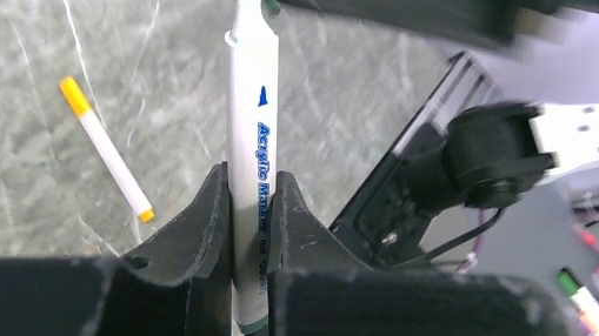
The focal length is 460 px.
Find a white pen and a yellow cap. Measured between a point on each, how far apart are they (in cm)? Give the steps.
White pen: pixel (252, 42), depth ≈ 10.0 cm
Yellow cap: pixel (72, 92), depth ≈ 34.5 cm
Difference across the image ≈ 15.0 cm
Depth difference = 34.5 - 10.0 = 24.5 cm
Total distance = √(difference across the image² + depth difference²) = √(15.0² + 24.5²) = 28.7 cm
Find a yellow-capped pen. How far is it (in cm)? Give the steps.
Pixel: (117, 166)
Opposite edges: (63, 78), (149, 220)
Size in pixels = √((149 - 63)² + (220 - 78)²) = 166 px
Physical size ≈ 12.5 cm
Depth = focal length × physical size / size in pixels = 460 × 12.5 / 166 = 34.6 cm
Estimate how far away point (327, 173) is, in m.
0.457
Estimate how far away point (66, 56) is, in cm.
36.1
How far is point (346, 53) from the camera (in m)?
0.549
